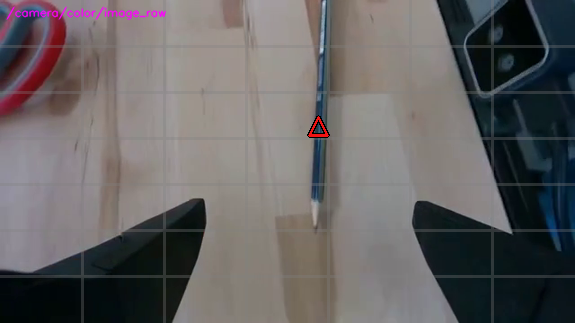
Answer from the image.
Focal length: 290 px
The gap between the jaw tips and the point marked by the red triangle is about 0.080 meters.
